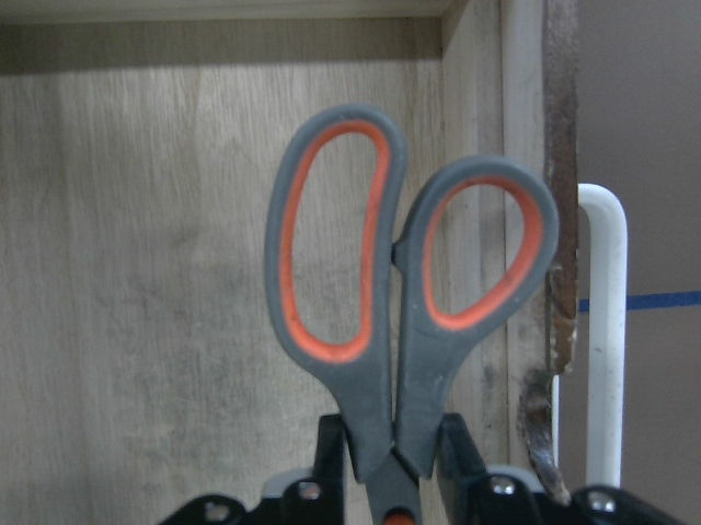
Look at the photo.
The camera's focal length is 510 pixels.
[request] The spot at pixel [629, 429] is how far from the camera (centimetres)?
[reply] 34.8 cm
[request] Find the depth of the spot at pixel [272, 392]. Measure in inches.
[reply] 8.5 in
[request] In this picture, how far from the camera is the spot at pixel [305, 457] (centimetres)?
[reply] 22.2 cm
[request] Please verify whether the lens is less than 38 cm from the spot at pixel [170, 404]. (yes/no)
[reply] yes
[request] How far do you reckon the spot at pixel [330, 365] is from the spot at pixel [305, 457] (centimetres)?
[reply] 10.3 cm
